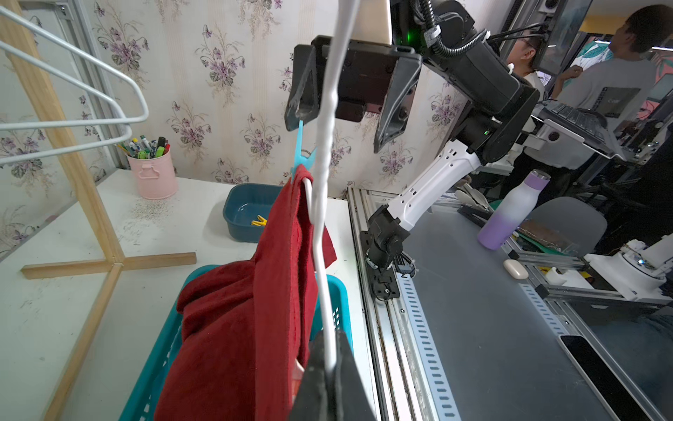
[request] What's the depth to the spot at [391, 86] in mm? Just the number.
[reply] 197
[request] Estimate the camera's range to the spot at [504, 106]. Report lengths in mm. Just the number.
[reply] 390
[request] Which one is less deep in the scene, the spot at [154, 363] or the spot at [179, 45]?
[reply] spot at [154, 363]
[request] Estimate the distance from the camera to the spot at [508, 22]. Report lengths in mm. Just the number.
[reply] 591
[request] Measured from the camera, is the spot at [427, 113] farther than the spot at [216, 388]?
[reply] yes
